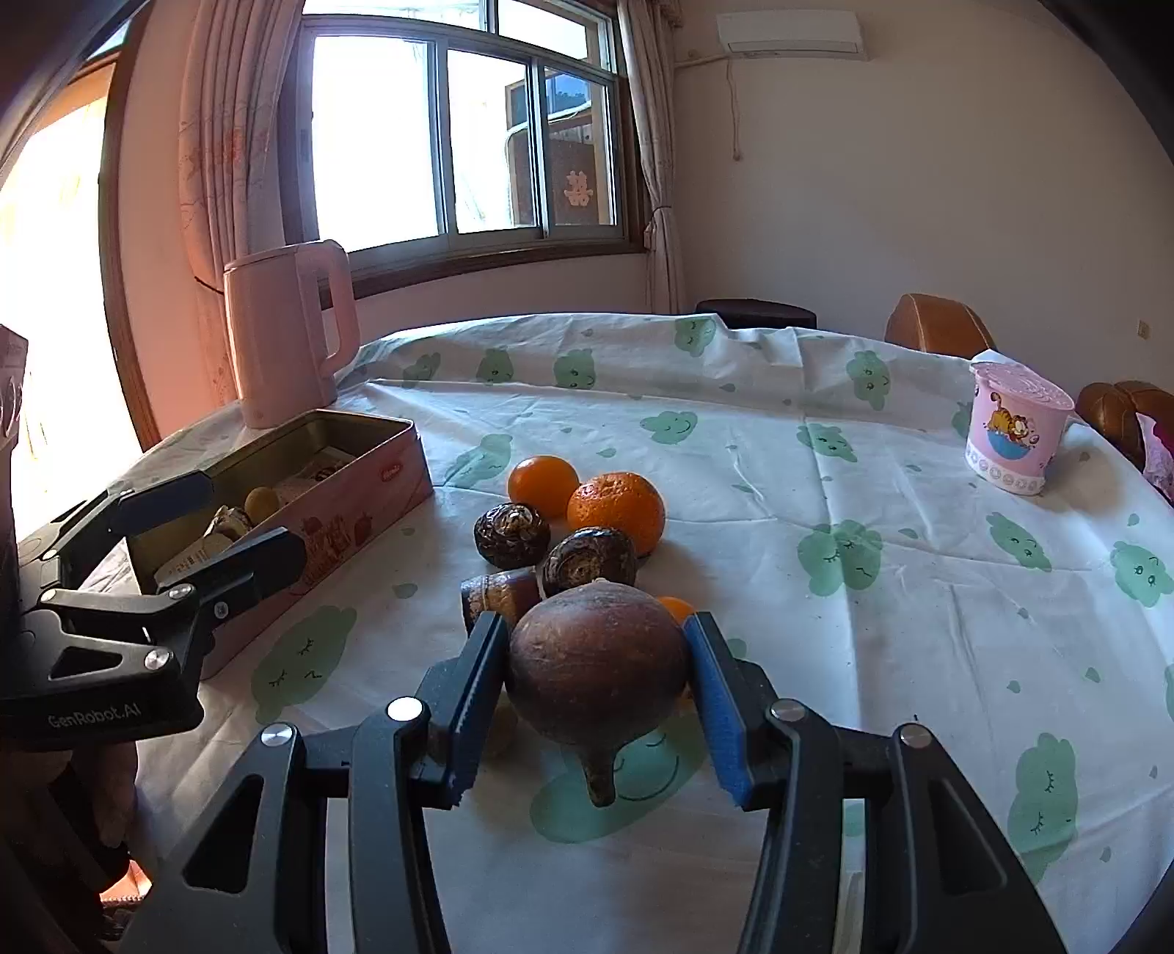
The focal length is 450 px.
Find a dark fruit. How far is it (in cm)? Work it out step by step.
Location: (511, 534)
Edges: (475, 542), (549, 528)
Apparent size = sqrt((549 - 475)**2 + (542 - 528)**2) = 75 px
Actual size ~ 3.7 cm
Distance from the camera = focal length * actual size / apparent size = 450 * 3.7 / 75 = 22.2 cm
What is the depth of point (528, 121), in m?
1.385
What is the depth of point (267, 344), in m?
0.399
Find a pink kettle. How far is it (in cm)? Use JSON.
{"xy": [283, 365], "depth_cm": 41.9}
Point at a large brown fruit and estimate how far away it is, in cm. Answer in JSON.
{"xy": [596, 671], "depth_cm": 9.3}
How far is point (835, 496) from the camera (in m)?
0.246
